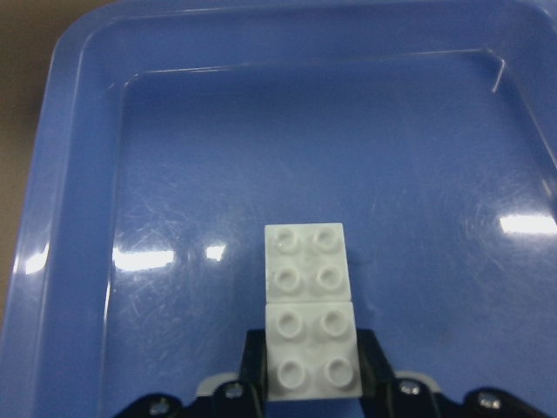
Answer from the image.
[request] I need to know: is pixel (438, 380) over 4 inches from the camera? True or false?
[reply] true
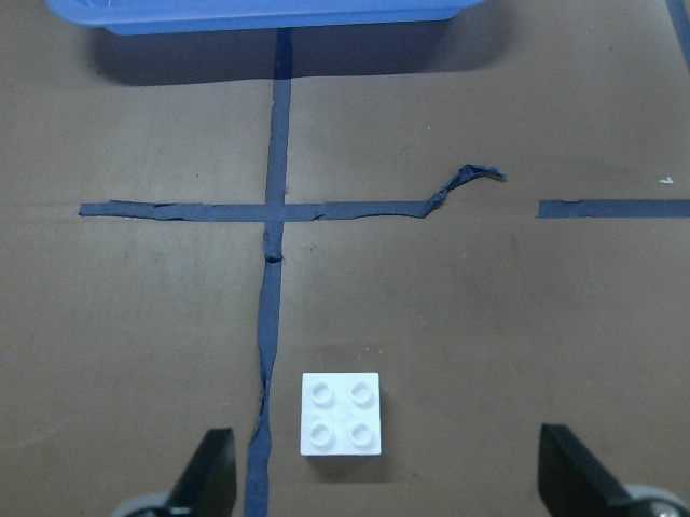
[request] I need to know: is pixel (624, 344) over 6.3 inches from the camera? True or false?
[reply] true
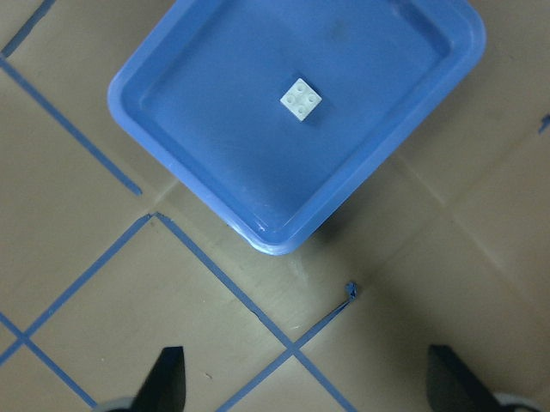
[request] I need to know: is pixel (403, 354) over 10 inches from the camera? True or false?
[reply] true
